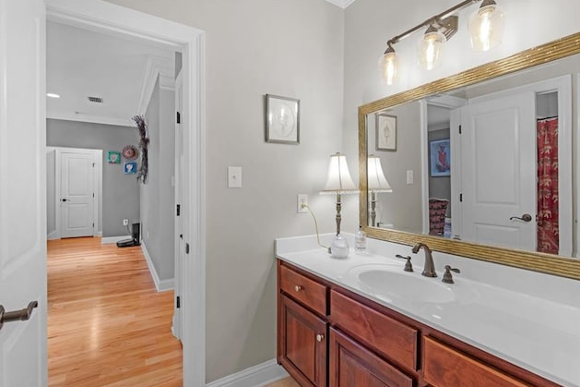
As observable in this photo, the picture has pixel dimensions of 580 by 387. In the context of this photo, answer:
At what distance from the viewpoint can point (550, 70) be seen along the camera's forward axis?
1.10 metres

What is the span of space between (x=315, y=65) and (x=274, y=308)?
5.44 ft

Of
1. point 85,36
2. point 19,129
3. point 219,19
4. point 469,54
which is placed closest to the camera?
point 19,129

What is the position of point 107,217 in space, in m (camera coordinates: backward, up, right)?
(-5.96, -0.51, -3.85)

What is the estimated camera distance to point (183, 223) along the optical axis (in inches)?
65.0

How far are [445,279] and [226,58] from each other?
1626mm

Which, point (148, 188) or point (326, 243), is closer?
point (326, 243)

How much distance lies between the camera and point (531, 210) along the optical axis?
116 cm

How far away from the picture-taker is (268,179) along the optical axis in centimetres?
180

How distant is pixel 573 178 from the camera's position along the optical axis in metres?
1.04

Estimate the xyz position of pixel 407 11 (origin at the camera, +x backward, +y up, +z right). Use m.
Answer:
(-1.63, 1.04, 0.67)

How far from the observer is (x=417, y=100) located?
5.18 feet

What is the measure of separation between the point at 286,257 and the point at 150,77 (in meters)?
3.05

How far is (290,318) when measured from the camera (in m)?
1.68

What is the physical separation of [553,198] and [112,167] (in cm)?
702

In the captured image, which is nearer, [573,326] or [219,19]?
[573,326]

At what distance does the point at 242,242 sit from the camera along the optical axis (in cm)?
171

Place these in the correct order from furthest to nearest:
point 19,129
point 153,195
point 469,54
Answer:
point 153,195 > point 469,54 > point 19,129

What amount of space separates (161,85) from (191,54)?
195 centimetres

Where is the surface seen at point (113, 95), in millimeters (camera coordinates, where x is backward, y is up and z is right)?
(-4338, 1496, -2699)

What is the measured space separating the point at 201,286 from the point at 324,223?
92cm

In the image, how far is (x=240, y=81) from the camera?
1.69 meters

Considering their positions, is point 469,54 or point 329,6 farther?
point 329,6
